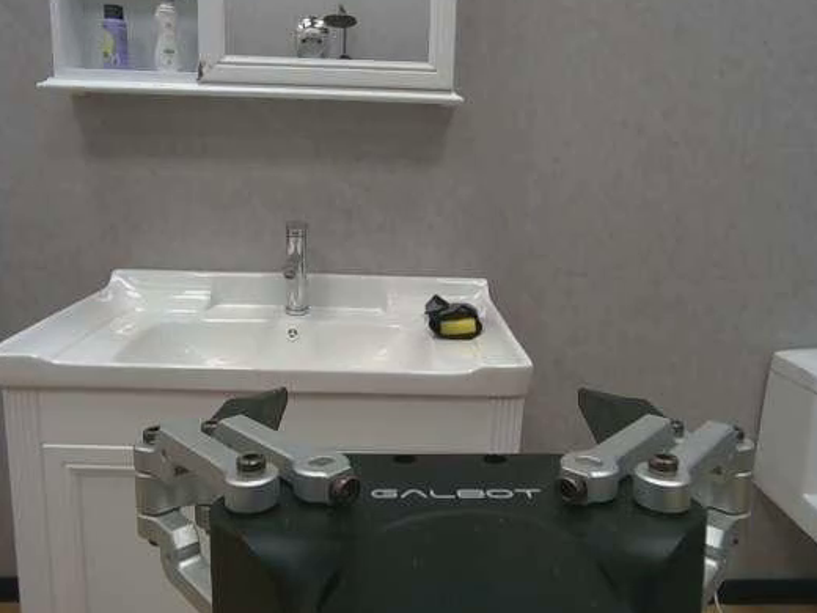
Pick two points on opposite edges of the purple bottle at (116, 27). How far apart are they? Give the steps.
Physical span ~ 11.7 cm
Edge pixels: (116, 5), (116, 68)
Span in pixels = 68 - 5 = 63 px
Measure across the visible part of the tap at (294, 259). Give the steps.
Physical span ~ 19.3 cm
Edge pixels: (294, 222), (296, 314)
Span in pixels = sqrt((296 - 294)**2 + (314 - 222)**2) = 92 px
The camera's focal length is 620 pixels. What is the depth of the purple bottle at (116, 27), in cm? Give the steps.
Distance = focal length * physical span / span in pixels = 620 * 11.7 / 63 = 115.1 cm
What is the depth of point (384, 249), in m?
1.322
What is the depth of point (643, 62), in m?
1.262
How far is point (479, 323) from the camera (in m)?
1.131
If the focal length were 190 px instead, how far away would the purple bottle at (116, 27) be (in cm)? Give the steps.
Distance = focal length * physical span / span in pixels = 190 * 11.7 / 63 = 35.3 cm
